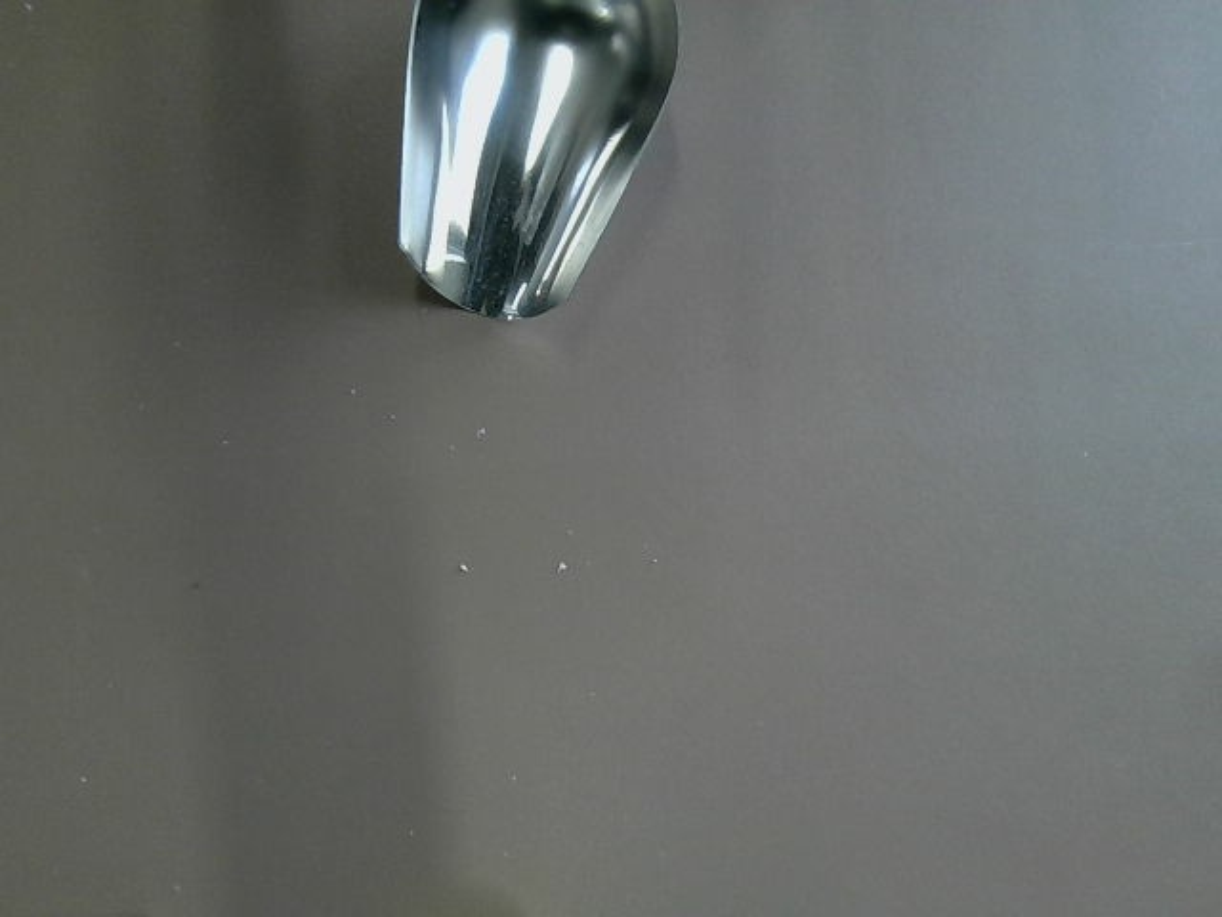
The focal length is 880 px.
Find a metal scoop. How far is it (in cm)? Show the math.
Pixel: (537, 144)
Opposite edges: (402, 155), (638, 161)
Size in pixels = sqrt((638 - 402)**2 + (161 - 155)**2) = 236 px
Actual size ~ 8.9 cm
Depth = focal length * actual size / size in pixels = 880 * 8.9 / 236 = 33.2 cm
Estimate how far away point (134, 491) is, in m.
0.351
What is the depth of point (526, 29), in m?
0.328
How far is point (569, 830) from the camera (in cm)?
35.9
